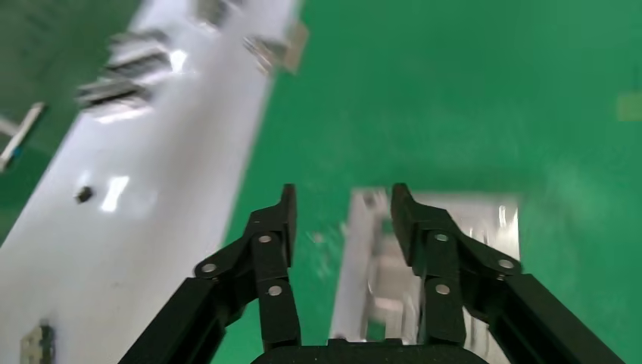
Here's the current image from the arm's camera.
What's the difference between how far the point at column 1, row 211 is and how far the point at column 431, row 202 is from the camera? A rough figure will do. 1123 millimeters
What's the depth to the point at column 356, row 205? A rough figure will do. 266 millimeters
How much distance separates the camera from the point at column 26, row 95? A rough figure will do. 1943 millimeters
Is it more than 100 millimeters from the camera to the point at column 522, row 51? Yep
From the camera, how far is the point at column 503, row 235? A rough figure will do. 226 millimeters
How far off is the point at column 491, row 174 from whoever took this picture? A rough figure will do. 249 millimeters
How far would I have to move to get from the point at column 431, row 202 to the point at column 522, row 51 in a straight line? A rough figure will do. 172 millimeters
